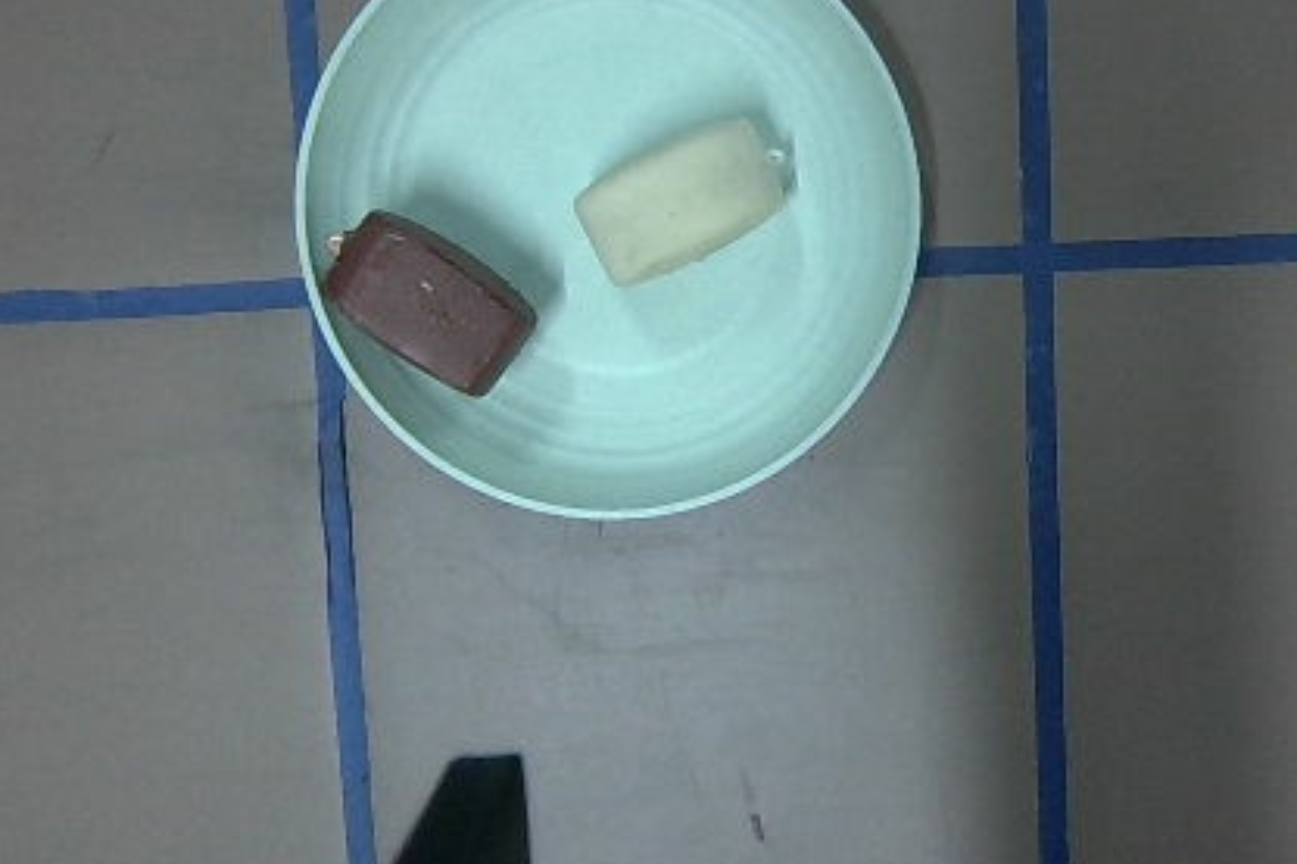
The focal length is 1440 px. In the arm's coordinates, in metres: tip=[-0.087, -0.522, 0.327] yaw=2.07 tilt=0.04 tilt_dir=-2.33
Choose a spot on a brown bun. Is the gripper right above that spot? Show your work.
Brown bun: pixel (428, 297)
Going straight down, the gripper lands at: (895, 365)
Error right in the image ≈ -0.145 m
Error up in the image ≈ 0.029 m
Image right, in the arm's axes = (cos(yaw), sin(yaw)) = (cos(2.07), sin(2.07)) = (-0.479, 0.878)
Image up, in the arm's axes = (-sin(yaw), cos(yaw)) = (-0.878, -0.479)
Move = error right × image right + error up × image up = -0.145 × (-0.479, 0.878) + 0.029 × (-0.878, -0.479) = (0.044, -0.141) m
Target = tip + move = (-0.087, -0.522) + (0.044, -0.141) = (-0.043, -0.663) m
Distance to move = √(0.044² + (-0.141)²) = 0.148 m
Lined up (within 0.02 m)? 0.148 ≥ 0.02, so no
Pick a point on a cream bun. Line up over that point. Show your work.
Cream bun: pixel (675, 201)
Going straight down, the gripper lands at: (895, 365)
Error right in the image ≈ -0.069 m
Error up in the image ≈ 0.058 m
Image right, in the arm's axes = (cos(yaw), sin(yaw)) = (cos(2.07), sin(2.07)) = (-0.479, 0.878)
Image up, in the arm's axes = (-sin(yaw), cos(yaw)) = (-0.878, -0.479)
Move = error right × image right + error up × image up = -0.069 × (-0.479, 0.878) + 0.058 × (-0.878, -0.479) = (-0.018, -0.088) m
Target = tip + move = (-0.087, -0.522) + (-0.018, -0.088) = (-0.105, -0.610) m
Distance to move = √((-0.018)² + (-0.088)²) = 0.090 m
Lined up to begin with (within 0.02 m)? 0.090 ≥ 0.02, so no
